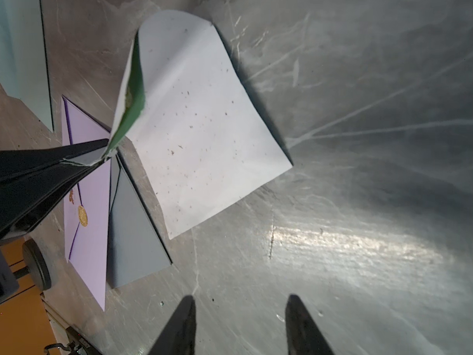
If you had to point to where the purple envelope seen at [89, 216] is, would you point right or left of centre? left
To bring the purple envelope seen at [89, 216] within the gripper's grasp, should the gripper travel toward the camera image's right side? no
